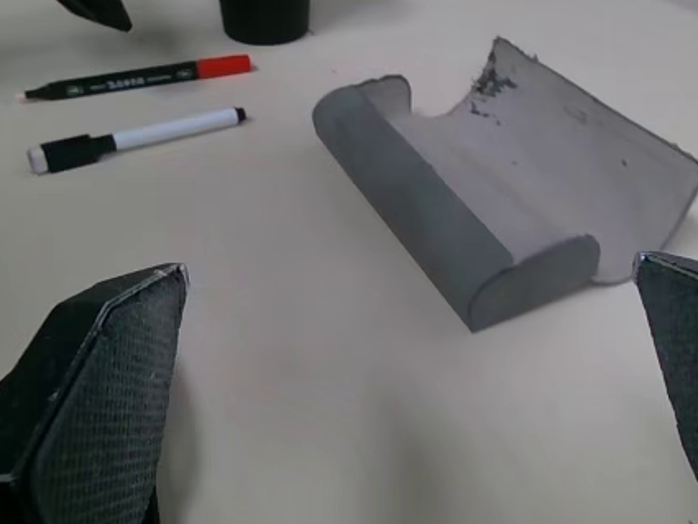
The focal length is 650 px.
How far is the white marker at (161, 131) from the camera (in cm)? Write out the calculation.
True span ≈ 10.1 cm
Edge pixels: (31, 162), (243, 112)
Span in the image = √((243 − 31)² + (162 − 112)²) = 218 px
Depth = focal length × true span / span in the image = 650 × 10.1 / 218 = 30.1 cm
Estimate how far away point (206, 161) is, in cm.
30.4
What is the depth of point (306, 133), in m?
0.322
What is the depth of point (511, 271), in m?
0.204
